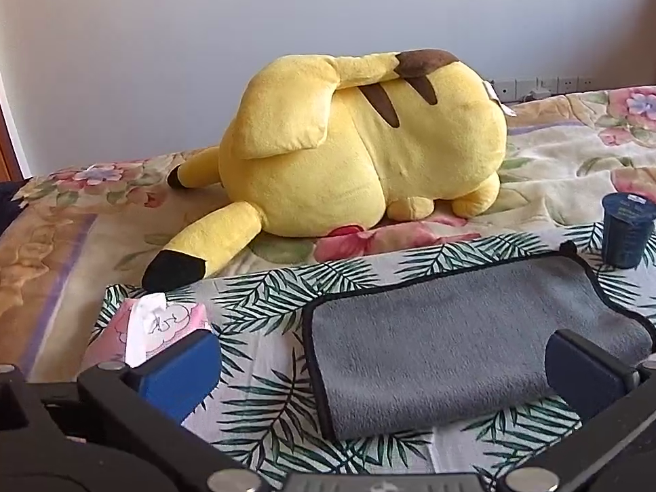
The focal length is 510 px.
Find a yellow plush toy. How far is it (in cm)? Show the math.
Location: (362, 168)
Endpoints: (290, 55), (333, 231)
Apparent size = sqrt((333 - 290)**2 + (231 - 55)**2) = 181 px
Actual size ~ 22.4 cm
Distance from the camera = focal length * actual size / apparent size = 510 * 22.4 / 181 = 63.1 cm
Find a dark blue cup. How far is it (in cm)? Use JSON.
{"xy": [627, 229], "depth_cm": 48.0}
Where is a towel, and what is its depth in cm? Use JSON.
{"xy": [464, 345], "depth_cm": 41.6}
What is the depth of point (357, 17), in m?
1.474
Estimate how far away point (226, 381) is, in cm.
40.3
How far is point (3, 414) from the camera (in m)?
0.073
